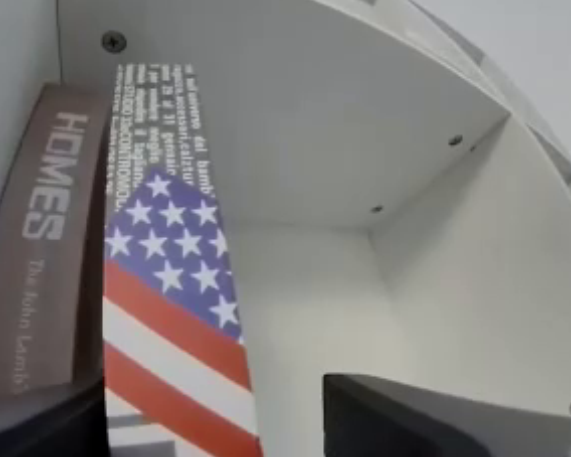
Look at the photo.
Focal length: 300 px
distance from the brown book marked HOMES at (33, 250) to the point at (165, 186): 0.062 m
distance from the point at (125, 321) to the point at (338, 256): 0.349 m
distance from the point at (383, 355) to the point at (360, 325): 0.047 m
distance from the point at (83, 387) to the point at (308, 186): 0.284 m
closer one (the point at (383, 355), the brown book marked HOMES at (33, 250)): The brown book marked HOMES at (33, 250)
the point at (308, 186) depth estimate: 0.316 m
